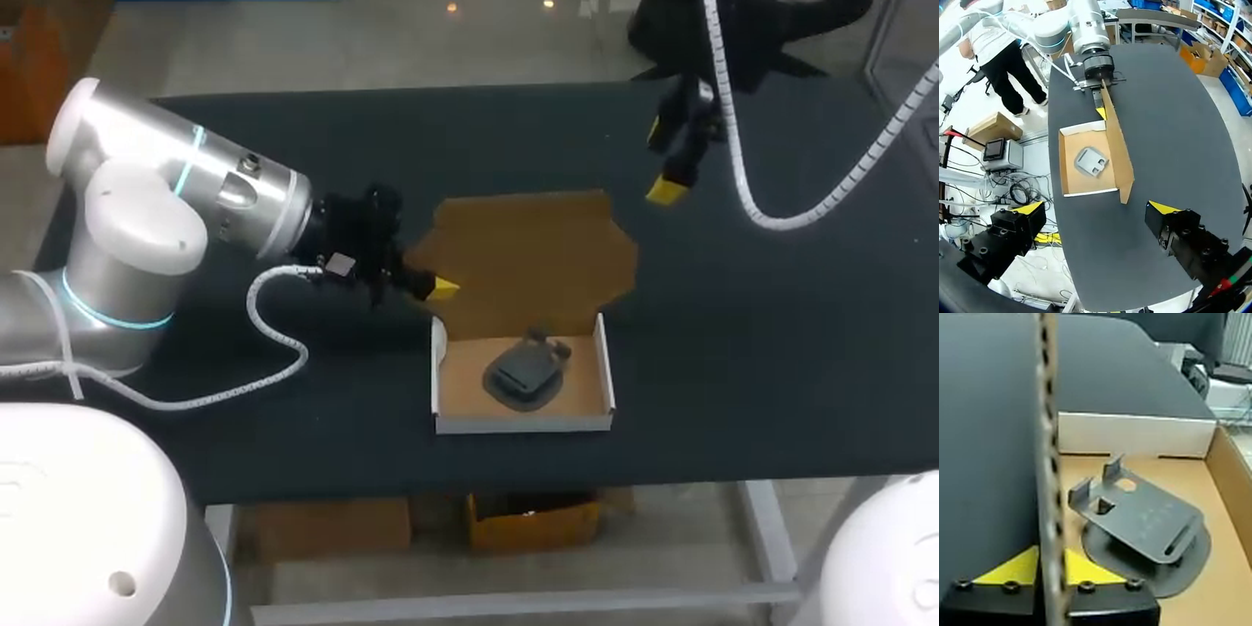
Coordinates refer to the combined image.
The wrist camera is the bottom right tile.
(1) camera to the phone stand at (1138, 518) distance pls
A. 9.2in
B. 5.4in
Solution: A
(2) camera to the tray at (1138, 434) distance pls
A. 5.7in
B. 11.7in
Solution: B
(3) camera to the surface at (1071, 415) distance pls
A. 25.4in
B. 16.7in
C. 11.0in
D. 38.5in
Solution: C
